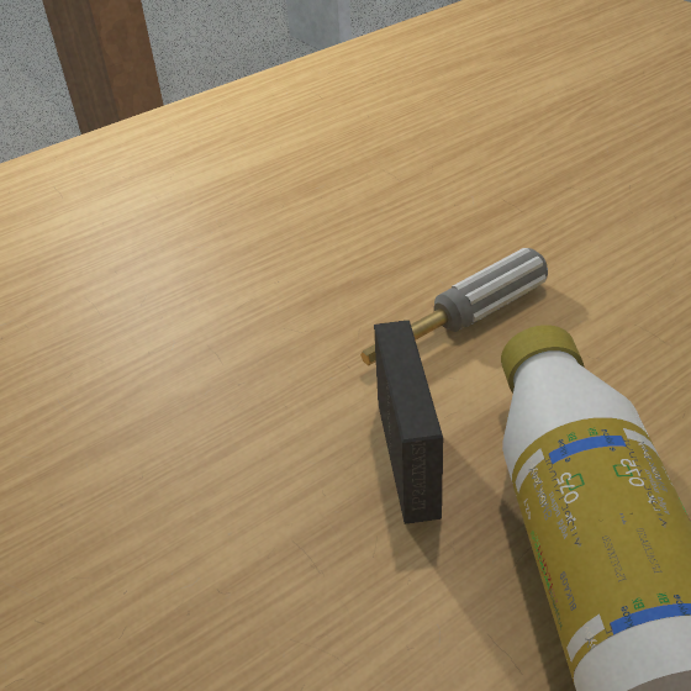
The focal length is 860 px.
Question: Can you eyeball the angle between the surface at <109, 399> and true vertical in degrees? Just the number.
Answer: 90

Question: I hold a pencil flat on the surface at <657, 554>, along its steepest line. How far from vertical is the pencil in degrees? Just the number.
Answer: 85

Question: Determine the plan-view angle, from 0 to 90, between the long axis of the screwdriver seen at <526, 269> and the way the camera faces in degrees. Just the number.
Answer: 57

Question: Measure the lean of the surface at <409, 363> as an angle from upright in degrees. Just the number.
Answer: 90

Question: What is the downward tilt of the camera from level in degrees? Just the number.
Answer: 41

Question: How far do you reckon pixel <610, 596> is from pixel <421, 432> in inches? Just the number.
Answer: 3

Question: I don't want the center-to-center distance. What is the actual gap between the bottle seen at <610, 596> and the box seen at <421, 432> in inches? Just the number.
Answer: 1

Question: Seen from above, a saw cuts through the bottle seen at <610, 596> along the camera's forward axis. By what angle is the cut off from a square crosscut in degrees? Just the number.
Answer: 85

